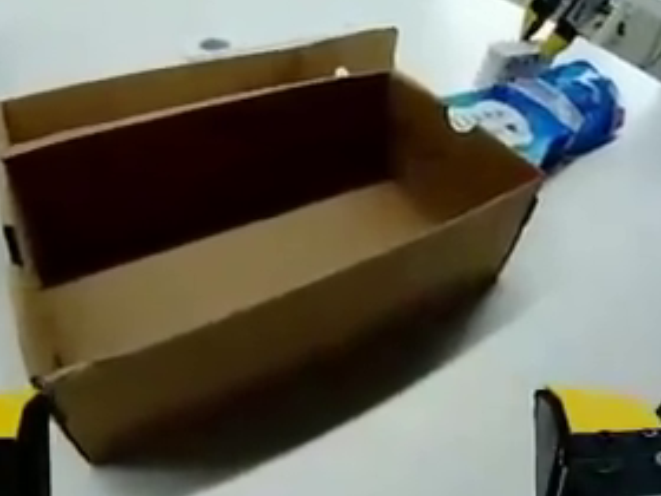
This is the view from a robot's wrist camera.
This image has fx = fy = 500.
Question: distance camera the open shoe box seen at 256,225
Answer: I'd estimate 35.6 cm.

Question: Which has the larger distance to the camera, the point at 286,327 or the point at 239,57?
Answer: It would be the point at 239,57.

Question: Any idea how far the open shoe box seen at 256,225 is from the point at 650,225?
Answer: The distance is about 37.0 cm.

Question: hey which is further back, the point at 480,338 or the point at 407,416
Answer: The more distant is the point at 480,338.

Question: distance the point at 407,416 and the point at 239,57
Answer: Roughly 36.2 cm.

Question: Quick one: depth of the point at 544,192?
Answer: It's 43.3 cm away.

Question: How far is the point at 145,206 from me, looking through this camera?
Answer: About 31.2 cm from the camera.

